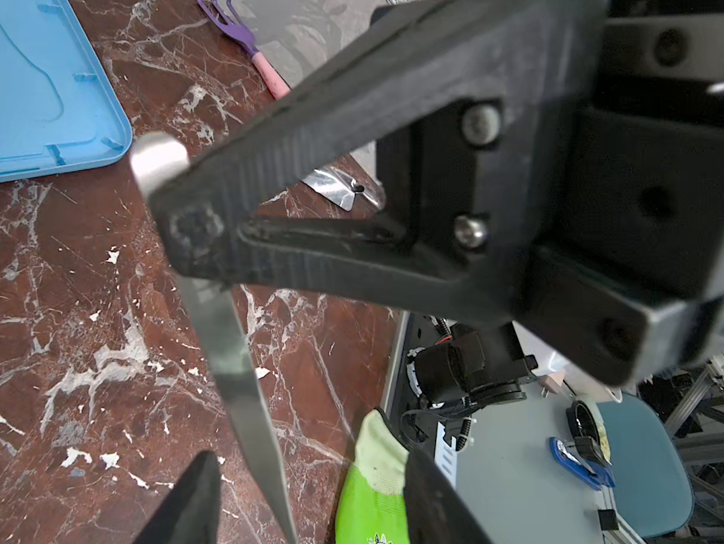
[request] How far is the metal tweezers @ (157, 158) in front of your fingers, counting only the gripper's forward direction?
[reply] 1.3 centimetres ahead.
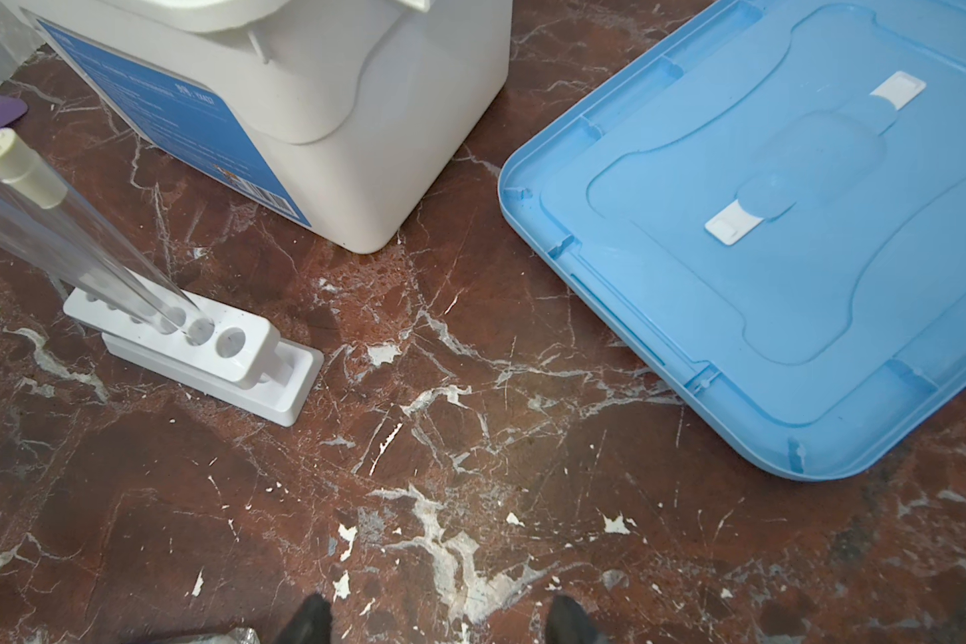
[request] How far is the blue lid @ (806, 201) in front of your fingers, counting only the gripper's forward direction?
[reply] 20.9 centimetres ahead.
